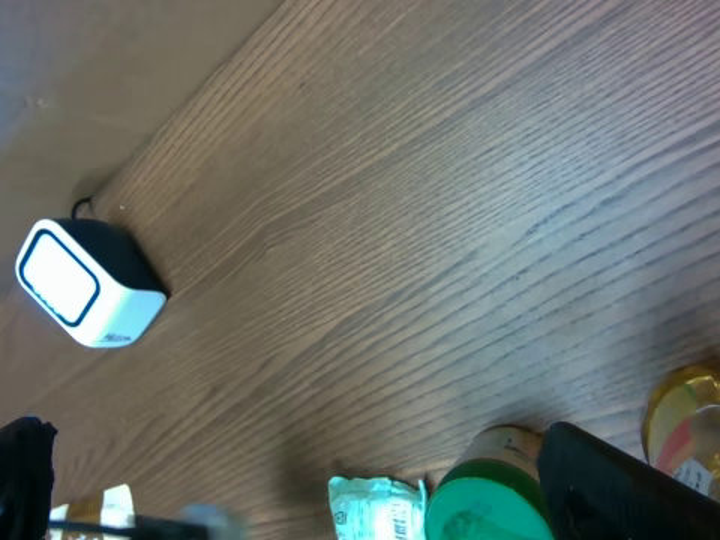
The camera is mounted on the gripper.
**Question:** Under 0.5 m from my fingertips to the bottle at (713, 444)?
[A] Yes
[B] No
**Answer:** A

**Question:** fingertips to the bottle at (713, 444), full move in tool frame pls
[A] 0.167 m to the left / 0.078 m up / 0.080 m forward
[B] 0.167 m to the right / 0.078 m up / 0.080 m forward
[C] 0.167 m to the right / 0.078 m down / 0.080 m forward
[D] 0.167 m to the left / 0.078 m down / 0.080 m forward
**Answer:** C

